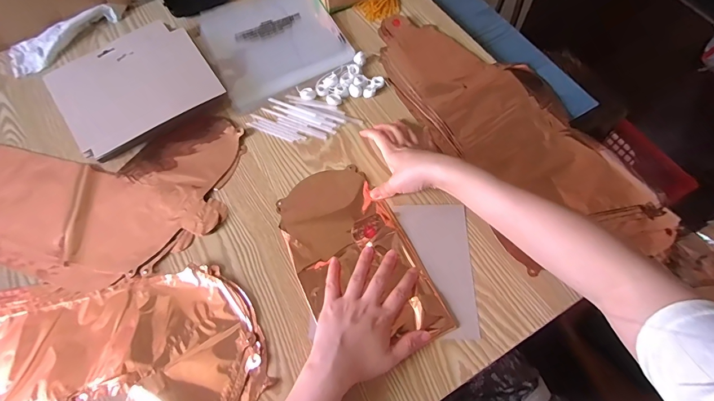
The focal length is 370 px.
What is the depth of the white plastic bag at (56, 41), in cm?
60.9
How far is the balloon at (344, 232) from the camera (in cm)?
45.3
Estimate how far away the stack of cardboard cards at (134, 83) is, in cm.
54.9
